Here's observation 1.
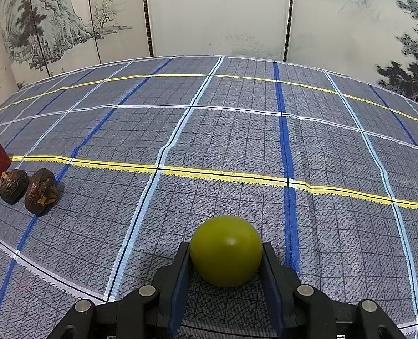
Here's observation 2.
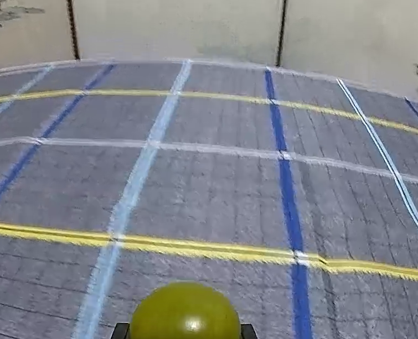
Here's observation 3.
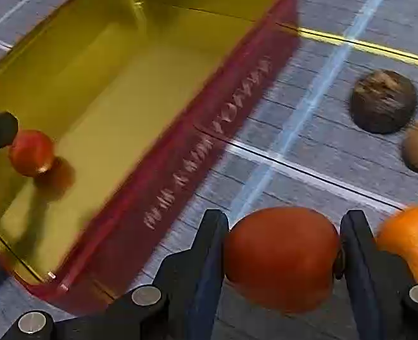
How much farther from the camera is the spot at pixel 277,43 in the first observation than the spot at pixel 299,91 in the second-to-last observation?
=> 23.5 centimetres
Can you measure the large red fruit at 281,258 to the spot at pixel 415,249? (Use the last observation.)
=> 7.3 centimetres
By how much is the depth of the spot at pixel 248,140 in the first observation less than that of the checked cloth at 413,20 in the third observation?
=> 4.7 centimetres
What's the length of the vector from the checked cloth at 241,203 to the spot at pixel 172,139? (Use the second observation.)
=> 9.3 centimetres
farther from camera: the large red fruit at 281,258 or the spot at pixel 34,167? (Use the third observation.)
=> The spot at pixel 34,167
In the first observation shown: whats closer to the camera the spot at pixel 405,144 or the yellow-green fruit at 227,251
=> The yellow-green fruit at 227,251
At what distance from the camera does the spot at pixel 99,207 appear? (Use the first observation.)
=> 15.2 centimetres
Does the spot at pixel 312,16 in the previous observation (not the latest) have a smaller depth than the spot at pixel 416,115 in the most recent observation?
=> No
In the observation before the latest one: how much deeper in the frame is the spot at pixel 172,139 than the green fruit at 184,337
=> 19.4 centimetres
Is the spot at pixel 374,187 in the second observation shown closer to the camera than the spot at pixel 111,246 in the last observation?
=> No
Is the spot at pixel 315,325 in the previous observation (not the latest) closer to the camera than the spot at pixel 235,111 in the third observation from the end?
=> Yes
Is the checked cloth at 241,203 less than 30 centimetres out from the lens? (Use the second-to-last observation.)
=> Yes
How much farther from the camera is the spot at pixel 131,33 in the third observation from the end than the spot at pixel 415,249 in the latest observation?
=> 61.1 centimetres
